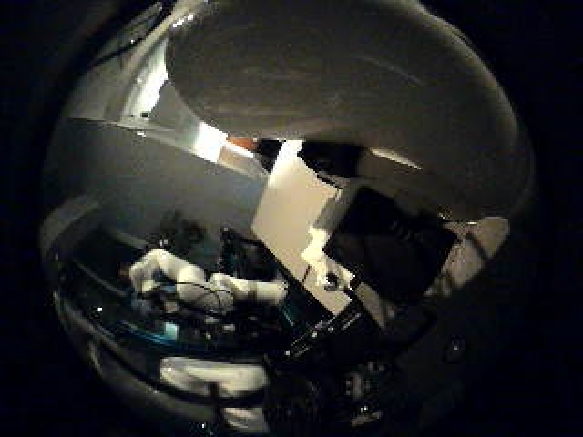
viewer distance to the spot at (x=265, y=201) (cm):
118.4
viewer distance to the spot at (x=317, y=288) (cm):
39.6
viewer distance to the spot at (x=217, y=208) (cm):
203.4
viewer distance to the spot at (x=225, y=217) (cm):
214.5
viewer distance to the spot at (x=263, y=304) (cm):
59.6
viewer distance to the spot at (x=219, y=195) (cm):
196.0
